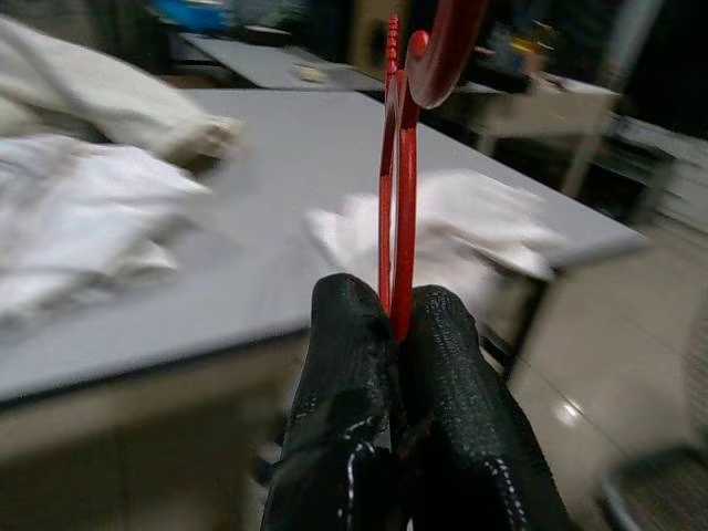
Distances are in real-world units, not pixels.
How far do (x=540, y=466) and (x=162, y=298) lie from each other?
0.280 meters

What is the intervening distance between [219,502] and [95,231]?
2.508 feet

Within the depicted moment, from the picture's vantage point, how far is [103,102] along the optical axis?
0.368 m

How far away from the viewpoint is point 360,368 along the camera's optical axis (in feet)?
0.208

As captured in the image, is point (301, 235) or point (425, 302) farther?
point (301, 235)

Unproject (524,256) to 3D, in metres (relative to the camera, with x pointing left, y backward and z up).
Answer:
(-0.143, -0.367, 0.006)

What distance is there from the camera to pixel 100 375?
0.237 metres

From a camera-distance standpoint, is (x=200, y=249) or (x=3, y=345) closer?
(x=3, y=345)

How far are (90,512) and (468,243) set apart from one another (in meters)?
0.896

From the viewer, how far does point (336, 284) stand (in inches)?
3.38

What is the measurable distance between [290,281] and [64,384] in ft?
0.492

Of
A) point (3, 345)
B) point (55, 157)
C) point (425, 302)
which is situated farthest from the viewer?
point (55, 157)

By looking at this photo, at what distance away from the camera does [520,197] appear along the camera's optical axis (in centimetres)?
44.4

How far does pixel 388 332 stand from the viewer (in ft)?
0.245

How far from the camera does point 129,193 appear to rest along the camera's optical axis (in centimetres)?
30.7

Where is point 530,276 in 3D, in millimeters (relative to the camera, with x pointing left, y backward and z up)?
(-144, -358, -10)

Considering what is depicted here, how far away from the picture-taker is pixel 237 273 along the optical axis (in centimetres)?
32.6
